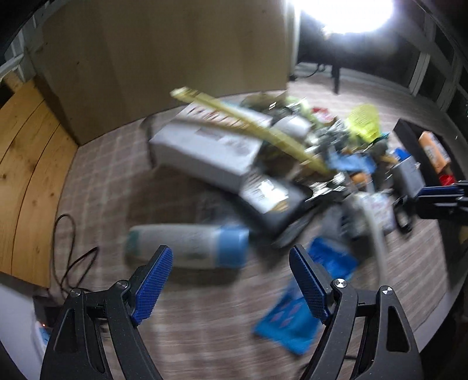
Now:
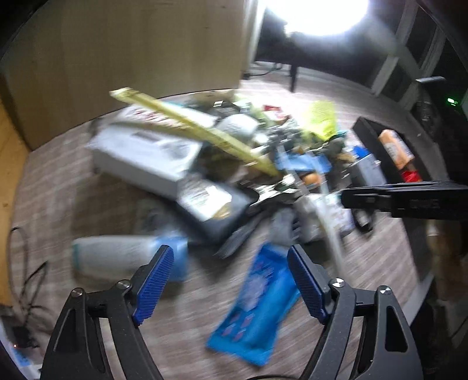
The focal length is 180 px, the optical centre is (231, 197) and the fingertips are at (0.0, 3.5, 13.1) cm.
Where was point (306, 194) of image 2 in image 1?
[354, 192]
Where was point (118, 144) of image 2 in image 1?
[183, 140]
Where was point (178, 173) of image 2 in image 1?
[242, 168]
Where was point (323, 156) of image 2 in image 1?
[369, 157]
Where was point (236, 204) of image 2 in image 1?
[293, 199]
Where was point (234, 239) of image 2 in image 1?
[290, 231]
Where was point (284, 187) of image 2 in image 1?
[335, 185]
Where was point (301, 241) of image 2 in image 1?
[348, 236]
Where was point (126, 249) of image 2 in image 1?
[189, 236]
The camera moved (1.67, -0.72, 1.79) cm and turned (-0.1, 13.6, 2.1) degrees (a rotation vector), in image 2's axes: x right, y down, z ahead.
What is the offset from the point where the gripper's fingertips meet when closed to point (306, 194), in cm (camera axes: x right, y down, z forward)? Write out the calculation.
Match in image 1: (354, 192)
Lens distortion: too large to triangulate
Depth by eye ≈ 20.7 cm
Right of the camera ≈ 9.1 cm
Down from the camera ≈ -0.4 cm
From the fingertips = (right, down, depth) − fingertips = (9.1, -0.4, 20.7) − (0.0, 3.5, 13.1) = (9.1, -3.9, 7.6) cm
Between the fingers? no
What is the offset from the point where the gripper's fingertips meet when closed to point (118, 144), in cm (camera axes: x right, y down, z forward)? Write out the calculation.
Match in image 1: (183, 140)
Lens distortion: too large to triangulate
Depth by eye ≈ 15.2 cm
Right of the camera ≈ -11.5 cm
Down from the camera ≈ -5.4 cm
From the fingertips = (right, down, depth) − fingertips = (-11.5, -5.4, 15.2) − (0.0, 3.5, 13.1) = (-11.5, -8.9, 2.1) cm
Between the fingers? no
